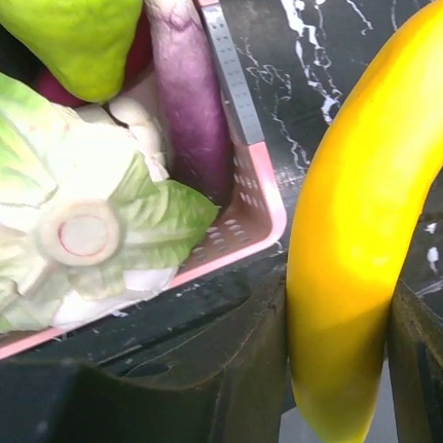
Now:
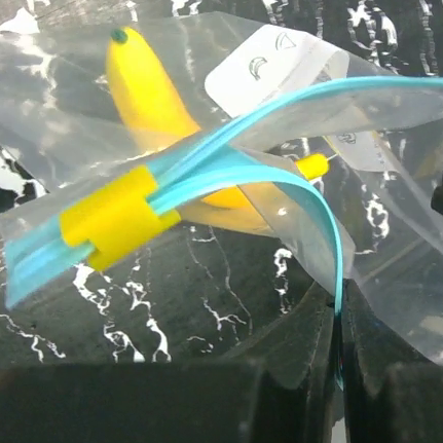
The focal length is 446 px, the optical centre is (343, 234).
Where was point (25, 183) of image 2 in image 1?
[304, 27]
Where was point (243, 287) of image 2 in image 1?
hidden
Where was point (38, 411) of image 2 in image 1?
on the gripper
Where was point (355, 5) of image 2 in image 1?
out of view
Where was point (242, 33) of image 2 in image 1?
out of view
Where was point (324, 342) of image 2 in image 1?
on the gripper
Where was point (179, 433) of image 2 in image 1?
on the gripper
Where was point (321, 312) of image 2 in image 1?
on the gripper
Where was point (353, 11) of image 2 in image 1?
out of view
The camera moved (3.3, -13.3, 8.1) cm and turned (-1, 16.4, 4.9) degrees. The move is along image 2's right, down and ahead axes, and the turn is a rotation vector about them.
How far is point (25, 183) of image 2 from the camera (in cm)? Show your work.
Same point in image 1: (304, 27)
Lens distortion: too large to triangulate
Estimated depth ≈ 24.0 cm
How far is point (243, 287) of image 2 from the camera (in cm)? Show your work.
Same point in image 1: hidden, so can't triangulate
Estimated depth ≈ 34.6 cm
